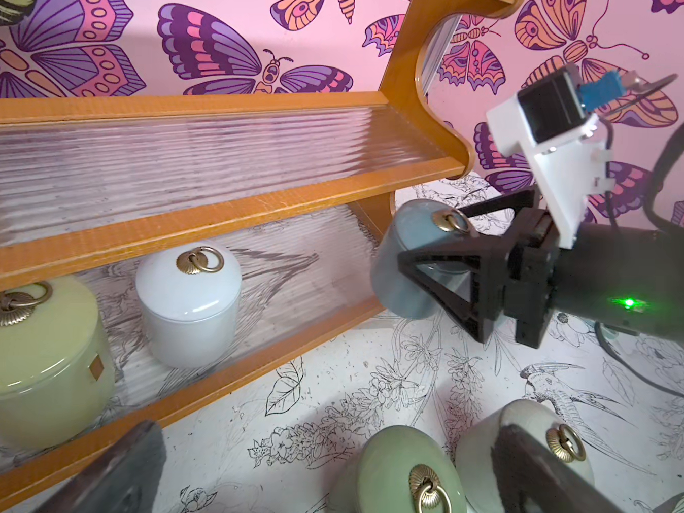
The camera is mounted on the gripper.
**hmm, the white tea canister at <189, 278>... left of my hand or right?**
Left

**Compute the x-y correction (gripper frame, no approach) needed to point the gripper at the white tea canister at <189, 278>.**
10.1 cm to the left, 4.0 cm down

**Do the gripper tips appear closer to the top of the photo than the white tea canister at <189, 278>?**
No

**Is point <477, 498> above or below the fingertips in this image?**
Below

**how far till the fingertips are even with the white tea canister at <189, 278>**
Around 14.6 cm

